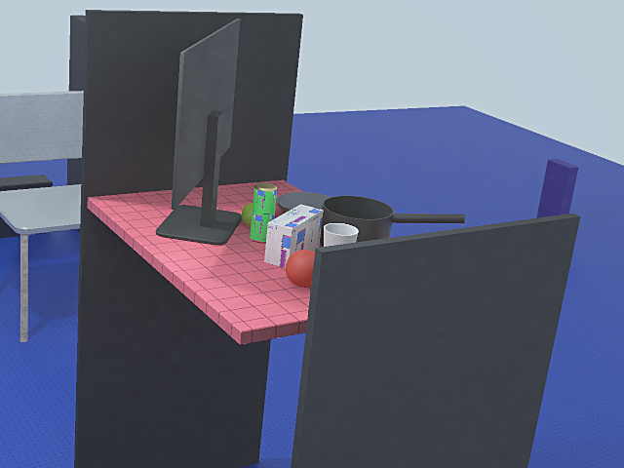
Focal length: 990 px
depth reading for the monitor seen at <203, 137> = 226 centimeters
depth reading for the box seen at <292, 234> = 217 centimeters
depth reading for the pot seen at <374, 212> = 242 centimeters
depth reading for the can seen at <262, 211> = 229 centimeters
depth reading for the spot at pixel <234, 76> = 251 centimeters
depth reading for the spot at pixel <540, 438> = 346 centimeters
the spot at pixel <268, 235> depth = 219 centimeters
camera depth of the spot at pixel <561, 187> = 545 centimeters
